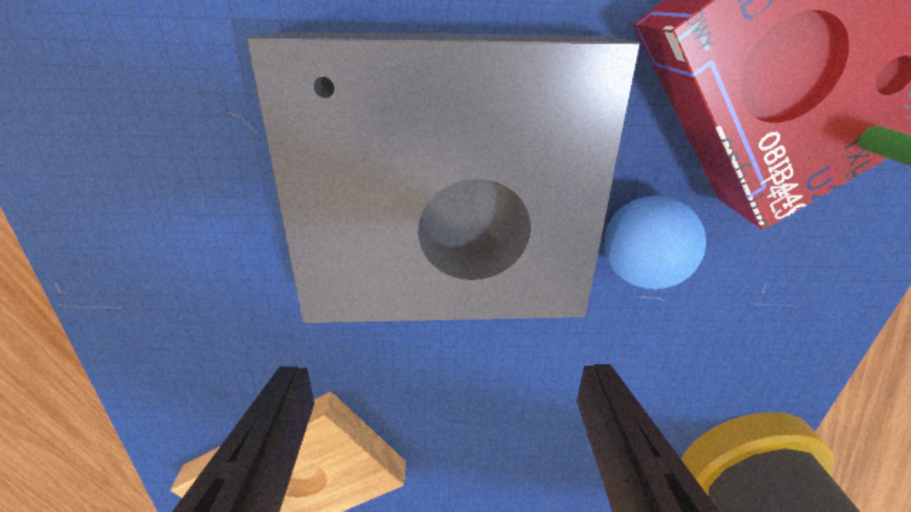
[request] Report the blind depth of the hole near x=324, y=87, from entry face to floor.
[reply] roughly 1.3 cm
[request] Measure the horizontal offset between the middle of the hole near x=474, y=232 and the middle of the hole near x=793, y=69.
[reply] roughly 11.9 cm
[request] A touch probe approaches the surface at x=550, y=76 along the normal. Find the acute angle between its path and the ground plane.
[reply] roughly 90 degrees
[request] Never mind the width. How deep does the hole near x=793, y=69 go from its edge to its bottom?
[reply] roughly 0.6 cm
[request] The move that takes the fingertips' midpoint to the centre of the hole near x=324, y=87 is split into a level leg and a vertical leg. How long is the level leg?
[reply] roughly 6.3 cm
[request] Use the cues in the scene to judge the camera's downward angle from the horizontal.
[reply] roughly 60 degrees
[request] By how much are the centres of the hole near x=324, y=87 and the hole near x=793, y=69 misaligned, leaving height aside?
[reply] roughly 15.4 cm
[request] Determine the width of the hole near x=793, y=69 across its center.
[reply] roughly 3.5 cm
